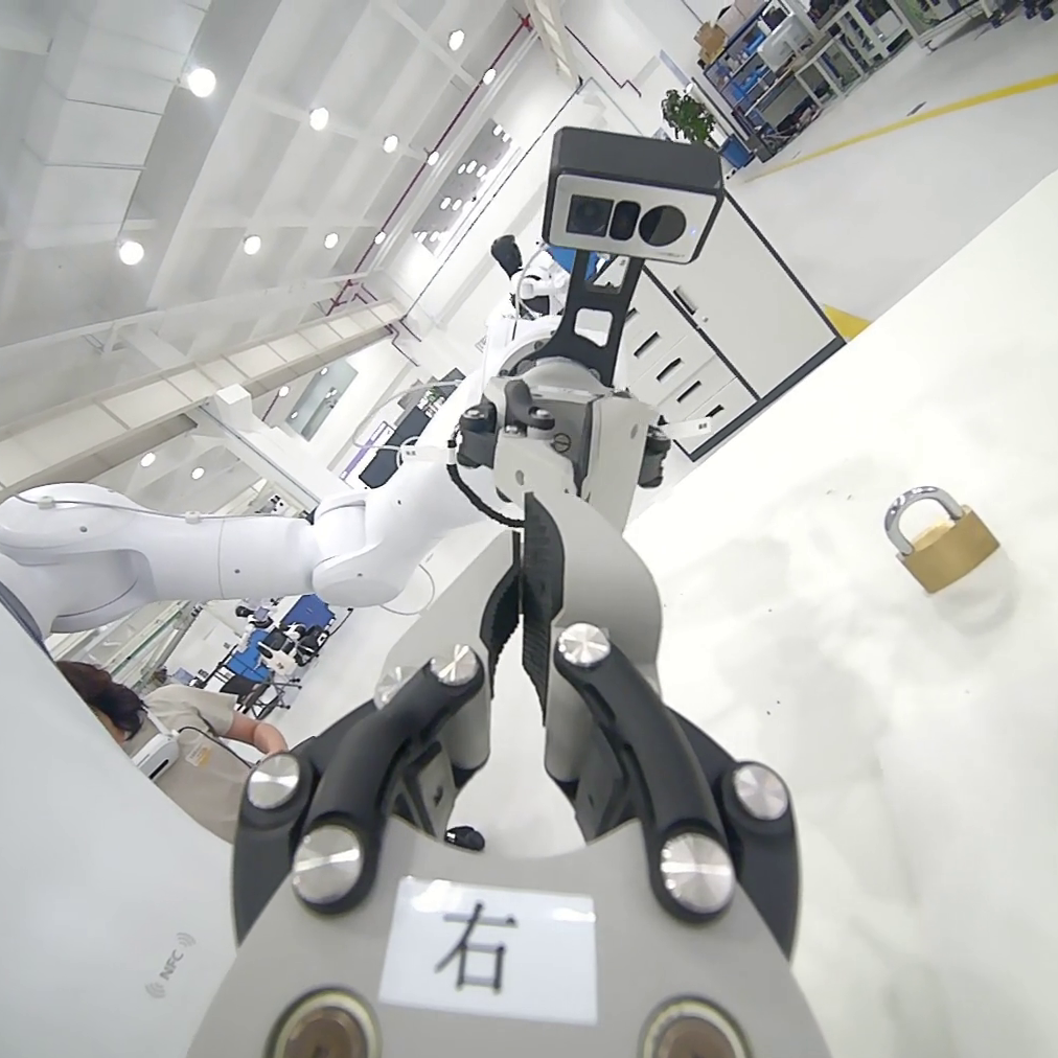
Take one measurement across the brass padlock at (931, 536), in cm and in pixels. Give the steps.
Real span: about 4.3 cm
Endpoints: (900, 561), (968, 508)
Span in the image = sqrt((968 - 900)^2 + (561 - 508)^2) = 86 px
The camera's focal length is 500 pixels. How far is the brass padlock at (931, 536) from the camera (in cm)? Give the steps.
Distance from the camera = focal length * real span / span in the image = 500 * 4.3 / 86 = 25.0 cm
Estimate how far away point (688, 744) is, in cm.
7.3
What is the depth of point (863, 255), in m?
2.508
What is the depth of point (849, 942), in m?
0.199
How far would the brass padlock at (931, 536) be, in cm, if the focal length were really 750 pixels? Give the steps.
Distance from the camera = focal length * real span / span in the image = 750 * 4.3 / 86 = 37.5 cm
